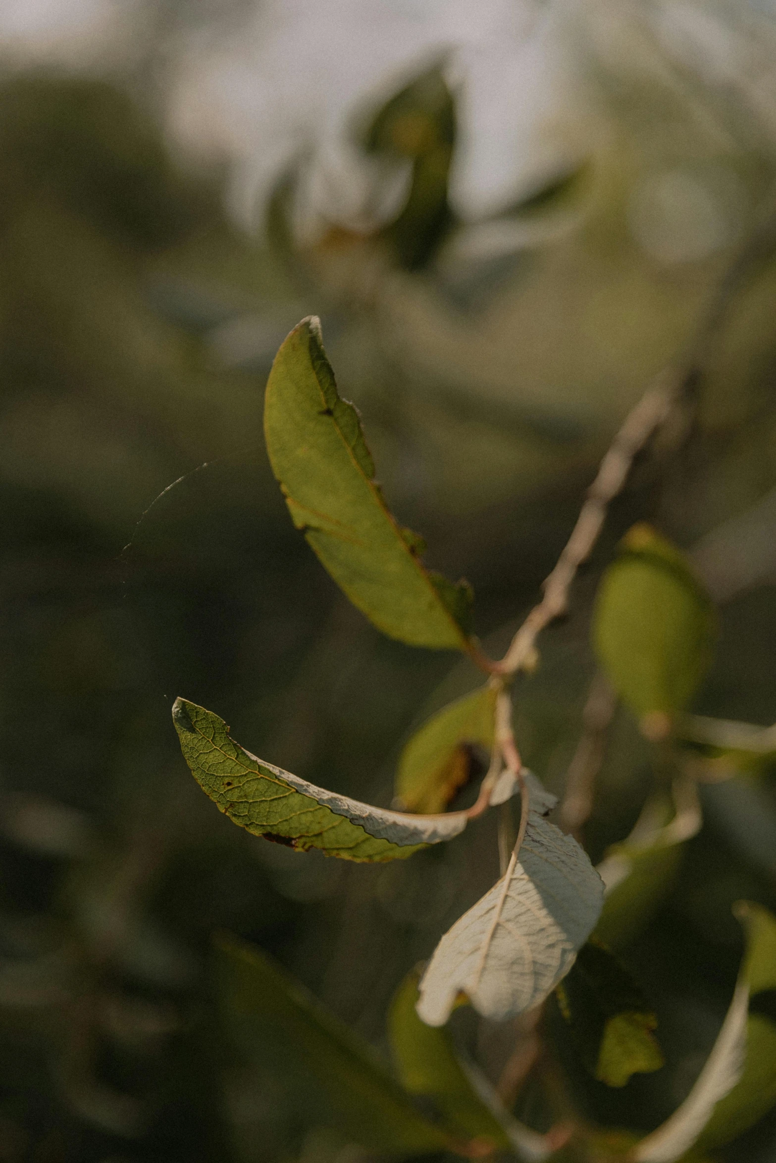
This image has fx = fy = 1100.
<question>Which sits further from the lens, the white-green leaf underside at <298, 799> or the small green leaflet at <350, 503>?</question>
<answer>The small green leaflet.</answer>
